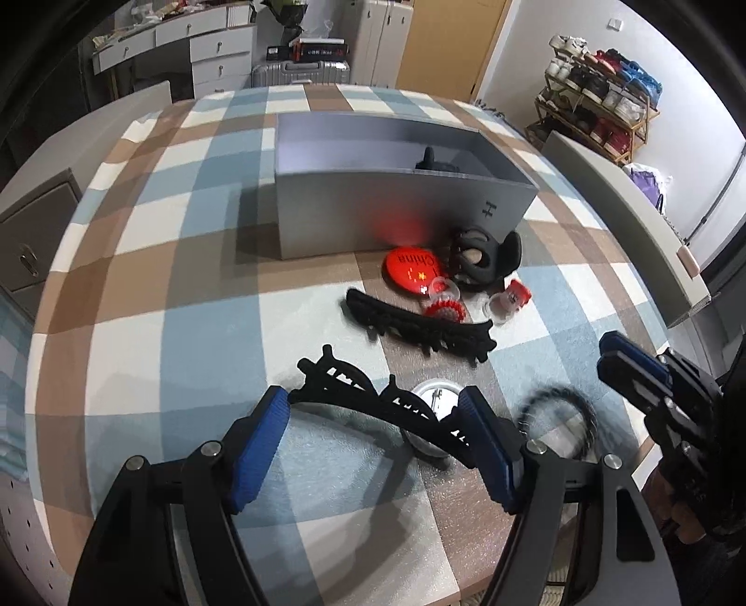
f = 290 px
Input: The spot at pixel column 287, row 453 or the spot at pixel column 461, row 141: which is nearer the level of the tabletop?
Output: spot at pixel column 287, row 453
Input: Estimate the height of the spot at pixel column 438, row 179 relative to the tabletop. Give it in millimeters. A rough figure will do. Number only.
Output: 60
